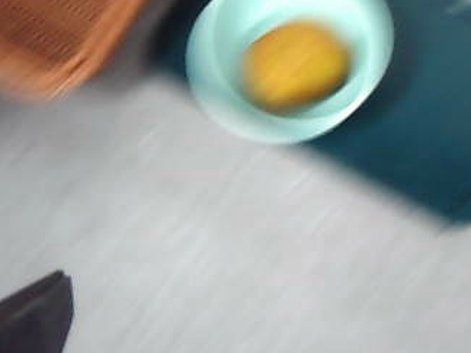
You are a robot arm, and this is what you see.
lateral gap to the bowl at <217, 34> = Left: 6 cm.
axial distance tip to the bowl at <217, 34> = 32 cm.
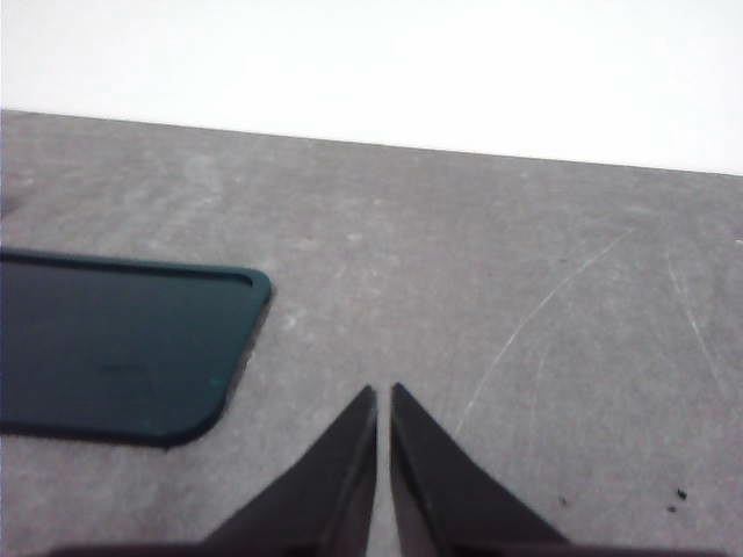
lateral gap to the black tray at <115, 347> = Left: 16 cm.
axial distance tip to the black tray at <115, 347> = 18 cm.
